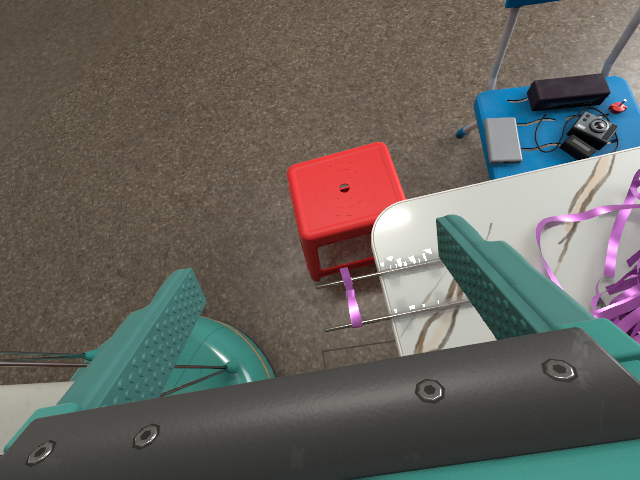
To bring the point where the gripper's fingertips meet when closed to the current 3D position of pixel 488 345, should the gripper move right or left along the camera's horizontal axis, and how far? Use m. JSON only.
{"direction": "right", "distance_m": 0.033}

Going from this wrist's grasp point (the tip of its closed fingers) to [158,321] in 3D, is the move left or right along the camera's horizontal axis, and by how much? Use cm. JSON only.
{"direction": "left", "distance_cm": 5.6}

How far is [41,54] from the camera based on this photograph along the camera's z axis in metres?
1.560

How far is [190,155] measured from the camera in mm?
1225

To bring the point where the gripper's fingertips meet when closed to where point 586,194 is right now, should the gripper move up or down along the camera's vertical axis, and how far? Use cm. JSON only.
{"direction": "up", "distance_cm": 6.7}

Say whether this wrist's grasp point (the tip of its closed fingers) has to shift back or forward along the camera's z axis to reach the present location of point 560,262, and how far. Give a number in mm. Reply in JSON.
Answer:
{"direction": "forward", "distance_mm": 238}

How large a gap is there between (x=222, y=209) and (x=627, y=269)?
1.019m

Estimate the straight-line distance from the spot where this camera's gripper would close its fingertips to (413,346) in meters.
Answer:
0.277

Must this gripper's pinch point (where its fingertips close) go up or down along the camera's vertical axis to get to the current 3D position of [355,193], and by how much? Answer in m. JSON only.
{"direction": "up", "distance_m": 0.115}

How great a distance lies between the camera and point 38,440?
0.064 metres

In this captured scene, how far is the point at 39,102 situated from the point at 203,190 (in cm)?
95.9

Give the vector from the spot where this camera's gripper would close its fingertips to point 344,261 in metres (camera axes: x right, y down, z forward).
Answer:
(0.076, 0.055, 0.848)

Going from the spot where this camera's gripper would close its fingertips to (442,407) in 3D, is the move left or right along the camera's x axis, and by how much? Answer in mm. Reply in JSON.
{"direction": "right", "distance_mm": 22}

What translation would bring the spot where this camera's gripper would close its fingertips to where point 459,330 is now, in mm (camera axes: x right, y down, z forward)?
(162, 93, 228)

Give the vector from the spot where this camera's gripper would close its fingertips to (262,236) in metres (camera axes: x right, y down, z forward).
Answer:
(-0.183, -0.021, 0.916)

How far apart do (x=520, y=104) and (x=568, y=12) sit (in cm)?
74.1

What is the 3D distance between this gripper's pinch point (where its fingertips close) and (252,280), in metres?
0.900

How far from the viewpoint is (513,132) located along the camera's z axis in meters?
0.786

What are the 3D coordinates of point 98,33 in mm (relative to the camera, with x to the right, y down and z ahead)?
(-1037, -967, 1555)

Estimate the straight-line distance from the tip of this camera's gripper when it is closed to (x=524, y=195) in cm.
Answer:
38.5
